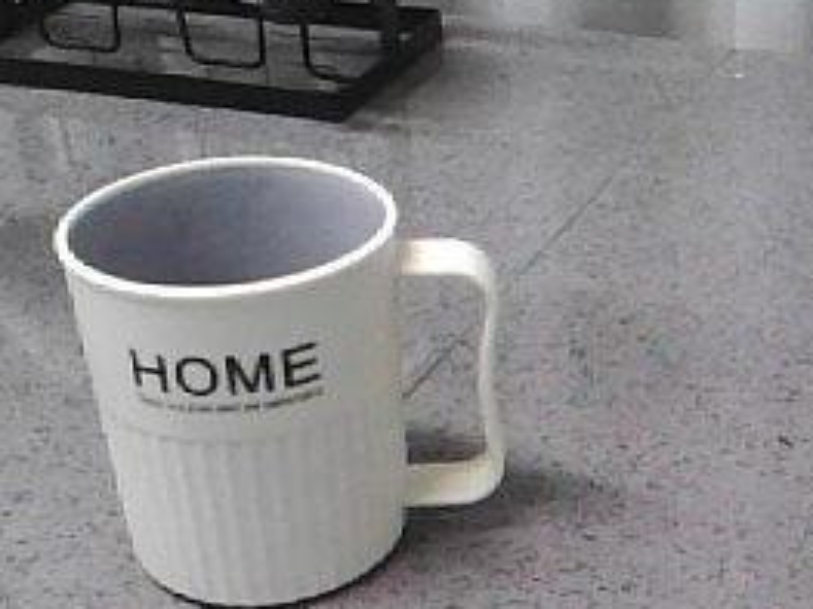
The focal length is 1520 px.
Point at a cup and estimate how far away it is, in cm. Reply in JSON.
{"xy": [211, 332], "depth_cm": 35.1}
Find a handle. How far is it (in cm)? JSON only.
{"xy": [459, 480], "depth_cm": 42.4}
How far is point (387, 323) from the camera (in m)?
0.381
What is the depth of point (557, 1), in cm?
82.1
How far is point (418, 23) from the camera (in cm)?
77.3
